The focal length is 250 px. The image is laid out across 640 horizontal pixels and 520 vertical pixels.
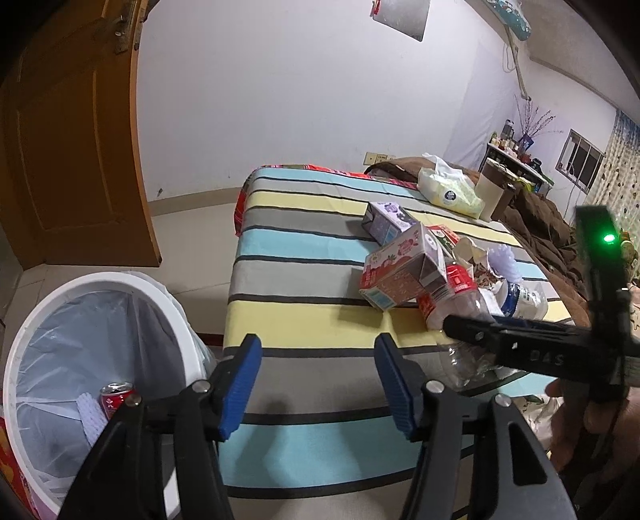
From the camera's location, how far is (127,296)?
0.180 meters

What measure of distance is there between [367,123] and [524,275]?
1.266 m

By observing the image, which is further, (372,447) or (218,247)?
(218,247)

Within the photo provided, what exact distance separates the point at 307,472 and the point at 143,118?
1275 mm

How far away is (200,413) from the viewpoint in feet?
0.206

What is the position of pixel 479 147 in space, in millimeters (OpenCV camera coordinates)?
(1527, -1196, 1713)

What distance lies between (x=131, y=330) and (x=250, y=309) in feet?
0.462

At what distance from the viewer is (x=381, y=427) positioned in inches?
5.58

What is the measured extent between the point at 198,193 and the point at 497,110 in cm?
258.9

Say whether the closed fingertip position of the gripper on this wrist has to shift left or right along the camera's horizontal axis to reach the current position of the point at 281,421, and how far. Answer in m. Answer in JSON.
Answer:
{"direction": "left", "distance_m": 0.023}

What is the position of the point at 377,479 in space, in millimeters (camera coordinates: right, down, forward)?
(38, 131, 113)

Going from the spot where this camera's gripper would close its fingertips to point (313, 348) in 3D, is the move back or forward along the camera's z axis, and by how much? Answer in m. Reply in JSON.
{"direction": "forward", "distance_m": 0.049}

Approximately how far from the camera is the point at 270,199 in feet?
1.071

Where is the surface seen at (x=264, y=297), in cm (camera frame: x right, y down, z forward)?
(-4.5, 2.0, 20.6)

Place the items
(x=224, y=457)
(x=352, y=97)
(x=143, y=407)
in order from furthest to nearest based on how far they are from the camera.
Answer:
(x=352, y=97) → (x=224, y=457) → (x=143, y=407)

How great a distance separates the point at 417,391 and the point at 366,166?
1.589 m

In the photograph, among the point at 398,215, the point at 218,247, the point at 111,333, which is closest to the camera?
the point at 111,333

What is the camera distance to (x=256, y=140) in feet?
3.503

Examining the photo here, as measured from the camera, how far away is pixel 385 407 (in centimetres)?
15.3

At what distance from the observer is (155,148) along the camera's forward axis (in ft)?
2.802

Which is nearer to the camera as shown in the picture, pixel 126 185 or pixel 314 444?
pixel 314 444

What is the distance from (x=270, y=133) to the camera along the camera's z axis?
107.2 centimetres

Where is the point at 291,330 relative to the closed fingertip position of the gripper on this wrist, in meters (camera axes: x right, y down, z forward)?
(-0.019, 0.009, 0.058)

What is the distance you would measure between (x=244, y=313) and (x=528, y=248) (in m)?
0.718

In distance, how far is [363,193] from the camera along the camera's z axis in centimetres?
39.8

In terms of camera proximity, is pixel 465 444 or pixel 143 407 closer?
pixel 143 407

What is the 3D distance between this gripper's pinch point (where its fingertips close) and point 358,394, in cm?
6.5
